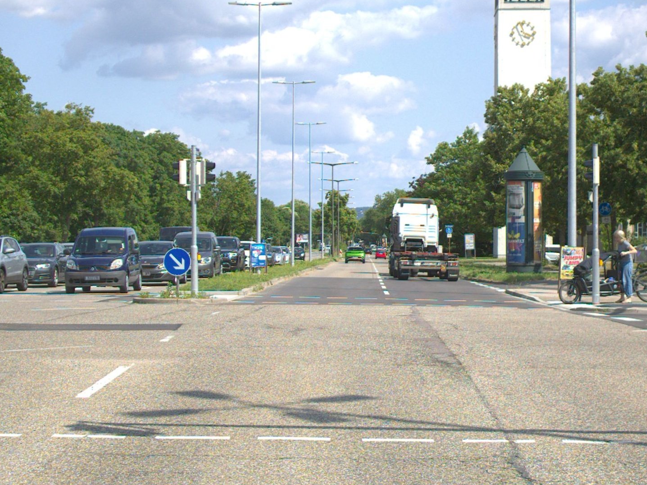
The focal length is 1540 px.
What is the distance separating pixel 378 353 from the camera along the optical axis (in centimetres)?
1743

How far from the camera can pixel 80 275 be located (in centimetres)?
3999

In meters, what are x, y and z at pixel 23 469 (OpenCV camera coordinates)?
(-1.80, 1.36, 9.31)

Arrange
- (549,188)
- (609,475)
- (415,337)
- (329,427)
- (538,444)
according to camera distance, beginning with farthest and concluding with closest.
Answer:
(549,188)
(415,337)
(329,427)
(538,444)
(609,475)

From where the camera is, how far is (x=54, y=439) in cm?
1056

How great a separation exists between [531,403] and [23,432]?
14.2 ft

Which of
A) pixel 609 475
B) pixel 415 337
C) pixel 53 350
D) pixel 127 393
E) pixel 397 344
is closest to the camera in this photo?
pixel 609 475

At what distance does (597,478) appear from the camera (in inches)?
361

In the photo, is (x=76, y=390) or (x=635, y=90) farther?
(x=635, y=90)

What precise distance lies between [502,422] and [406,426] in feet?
2.56

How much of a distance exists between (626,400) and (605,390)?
2.77 ft

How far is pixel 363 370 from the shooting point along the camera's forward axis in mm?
15478

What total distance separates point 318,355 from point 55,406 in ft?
17.2

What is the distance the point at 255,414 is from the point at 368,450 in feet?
6.49

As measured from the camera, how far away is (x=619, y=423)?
1160 cm

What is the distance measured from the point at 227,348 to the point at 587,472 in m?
8.80

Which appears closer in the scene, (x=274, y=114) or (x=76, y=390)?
(x=76, y=390)

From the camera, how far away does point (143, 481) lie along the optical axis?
8967 mm

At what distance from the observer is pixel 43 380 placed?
14168 millimetres

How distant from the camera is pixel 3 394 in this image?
43.1 ft

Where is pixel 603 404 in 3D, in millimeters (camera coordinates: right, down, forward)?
(2336, 1338, 12832)

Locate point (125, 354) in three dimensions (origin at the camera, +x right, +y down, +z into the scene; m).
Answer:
(-2.17, 1.23, 17.00)

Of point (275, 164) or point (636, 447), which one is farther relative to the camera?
point (275, 164)
